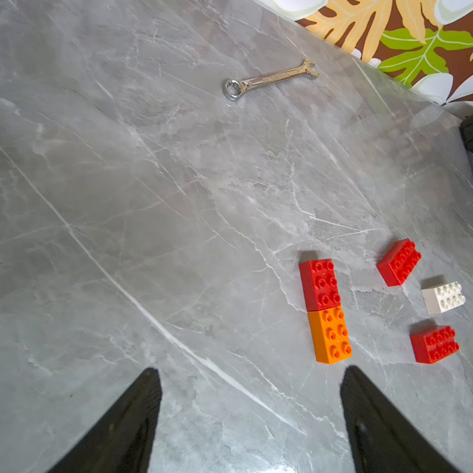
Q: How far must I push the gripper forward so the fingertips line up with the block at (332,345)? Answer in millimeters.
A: 128 millimeters
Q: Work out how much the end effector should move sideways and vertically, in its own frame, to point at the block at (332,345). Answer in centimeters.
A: 8.2 centimeters to the right and 12.6 centimeters down
